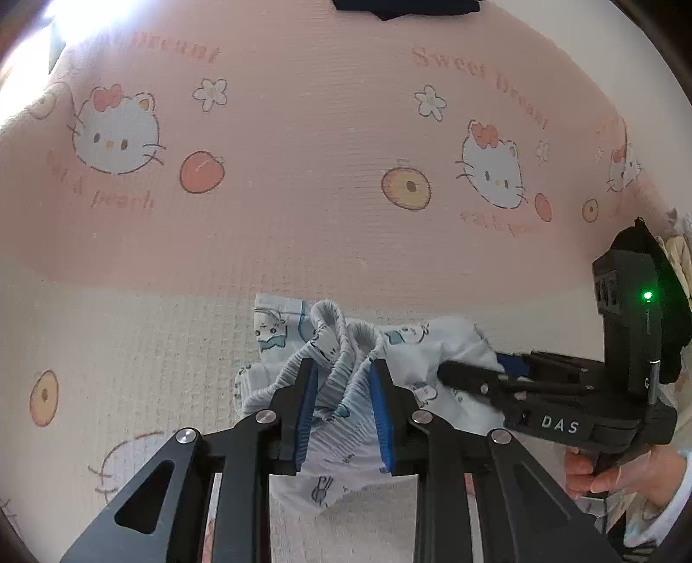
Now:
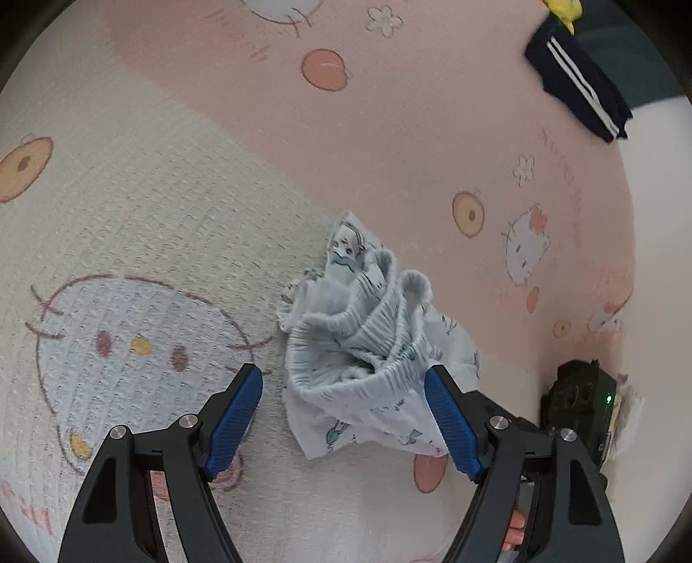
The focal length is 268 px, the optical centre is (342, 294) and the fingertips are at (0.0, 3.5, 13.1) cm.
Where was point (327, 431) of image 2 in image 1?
[311, 492]
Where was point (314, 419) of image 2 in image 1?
[294, 488]
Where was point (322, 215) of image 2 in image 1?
[250, 308]
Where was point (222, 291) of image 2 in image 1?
[193, 420]
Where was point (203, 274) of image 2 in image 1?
[177, 414]
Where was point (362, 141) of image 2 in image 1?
[262, 208]
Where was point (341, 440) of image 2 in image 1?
[331, 495]
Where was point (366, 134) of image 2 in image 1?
[263, 199]
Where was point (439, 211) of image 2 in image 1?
[377, 209]
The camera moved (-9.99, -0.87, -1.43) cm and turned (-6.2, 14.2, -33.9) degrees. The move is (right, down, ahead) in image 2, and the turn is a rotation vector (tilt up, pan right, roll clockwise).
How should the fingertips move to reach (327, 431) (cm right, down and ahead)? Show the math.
In image 1: (311, 492)
Lens distortion: too large to triangulate
Estimated depth ≈ 14.0 cm
Right of the camera ≈ -0.9 cm
Down from the camera ≈ 7.9 cm
From the fingertips = (right, down, depth) - fingertips = (-0.9, 7.9, 14.0) - (0.0, 3.5, 13.1) = (-0.9, 4.4, 0.9) cm
Is that point where the fingertips would close? no
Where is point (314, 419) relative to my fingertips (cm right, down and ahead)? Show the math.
In image 1: (294, 488)
Lens distortion: too large to triangulate
Estimated depth ≈ 13.8 cm
Right of the camera ≈ -1.6 cm
Down from the camera ≈ 7.0 cm
From the fingertips = (right, down, depth) - fingertips = (-1.6, 7.0, 13.8) - (0.0, 3.5, 13.1) = (-1.6, 3.5, 0.7) cm
Is that point where the fingertips would close? no
